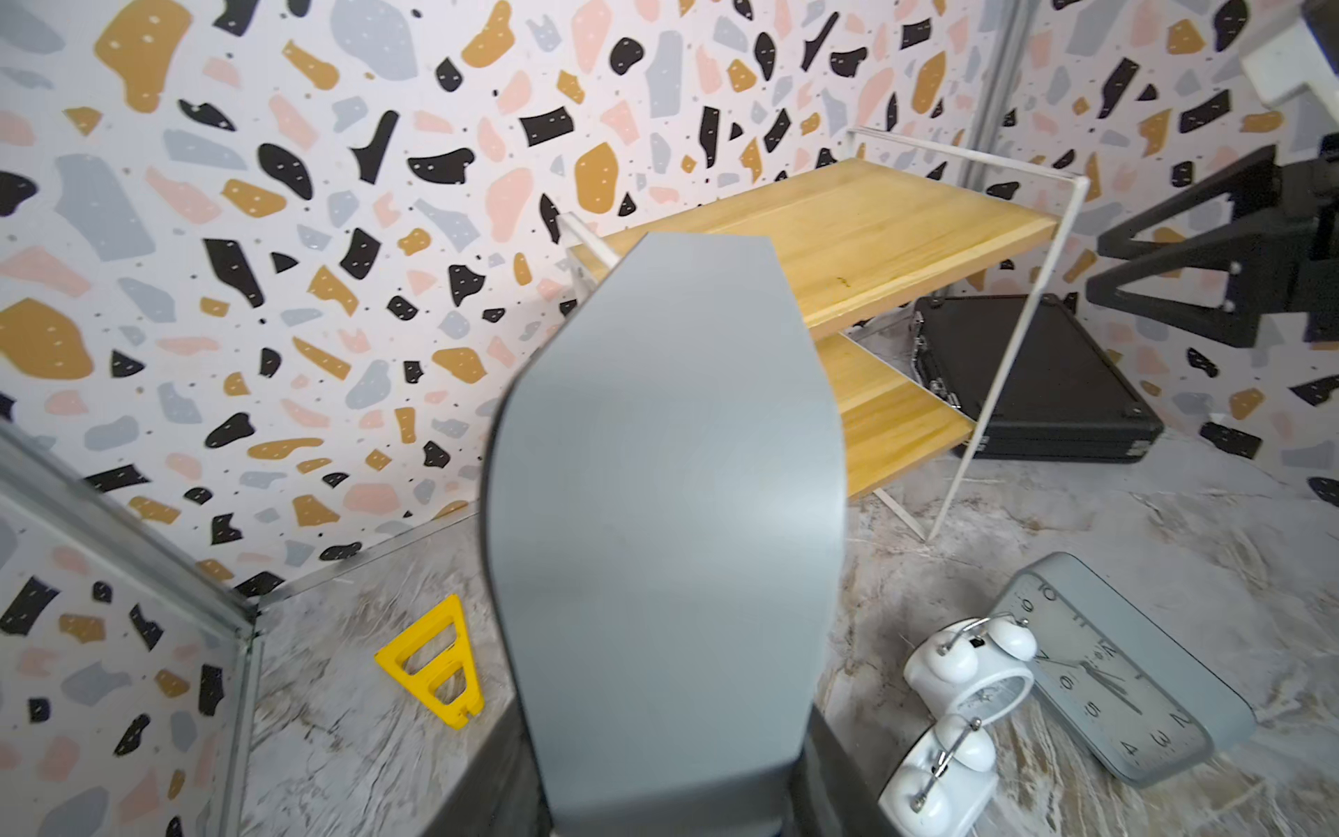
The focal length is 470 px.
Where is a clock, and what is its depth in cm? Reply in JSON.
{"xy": [1137, 699], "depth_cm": 34.3}
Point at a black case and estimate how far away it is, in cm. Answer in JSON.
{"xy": [1071, 413], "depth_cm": 55.8}
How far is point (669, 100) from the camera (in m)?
0.503
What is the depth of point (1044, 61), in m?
0.627
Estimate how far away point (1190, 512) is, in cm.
52.2
